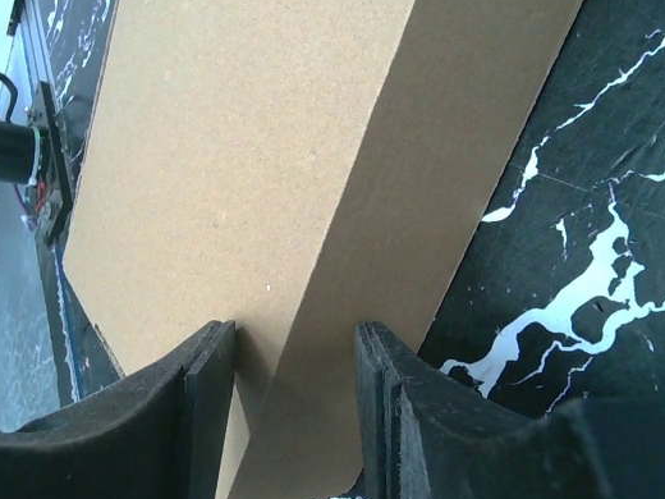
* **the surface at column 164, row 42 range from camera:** 7 inches
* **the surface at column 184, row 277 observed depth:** 7 inches
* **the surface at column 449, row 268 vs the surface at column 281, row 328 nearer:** the surface at column 281, row 328
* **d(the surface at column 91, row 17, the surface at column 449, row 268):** 18 inches
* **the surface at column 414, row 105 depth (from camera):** 5 inches
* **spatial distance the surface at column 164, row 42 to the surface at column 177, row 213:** 3 inches
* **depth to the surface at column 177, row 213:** 7 inches
